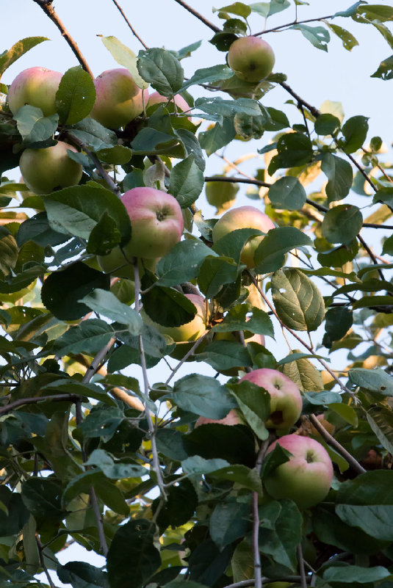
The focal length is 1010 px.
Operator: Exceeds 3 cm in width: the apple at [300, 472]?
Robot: yes
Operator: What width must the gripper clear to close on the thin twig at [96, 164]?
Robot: Probably around 0.7 cm.
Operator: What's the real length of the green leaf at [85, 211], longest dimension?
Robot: Maybe 8.2 cm.
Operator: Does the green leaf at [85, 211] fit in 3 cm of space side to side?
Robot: no
